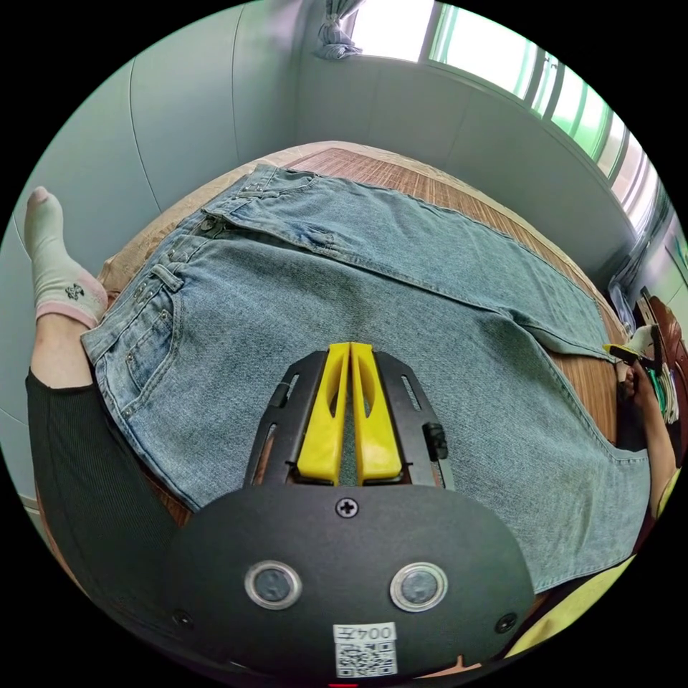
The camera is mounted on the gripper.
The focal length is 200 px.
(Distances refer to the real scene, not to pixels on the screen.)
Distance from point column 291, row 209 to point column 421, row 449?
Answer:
About 330 mm
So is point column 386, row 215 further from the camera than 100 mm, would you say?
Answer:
Yes
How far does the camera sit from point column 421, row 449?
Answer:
About 67 mm
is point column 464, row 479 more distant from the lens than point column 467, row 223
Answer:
No
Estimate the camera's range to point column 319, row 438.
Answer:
About 73 mm
